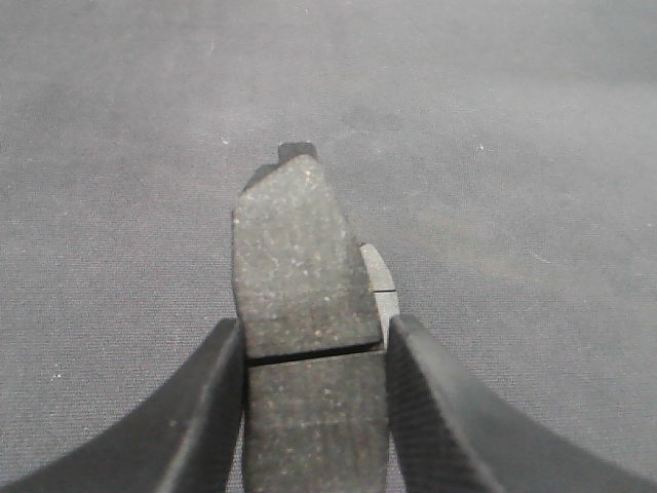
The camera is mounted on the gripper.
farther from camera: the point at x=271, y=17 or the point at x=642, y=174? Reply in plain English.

The point at x=271, y=17, it's more distant.

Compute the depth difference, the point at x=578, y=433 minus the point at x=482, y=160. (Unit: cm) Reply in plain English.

I'd say -18 centimetres.

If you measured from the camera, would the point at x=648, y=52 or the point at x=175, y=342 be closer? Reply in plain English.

The point at x=175, y=342 sits closer.

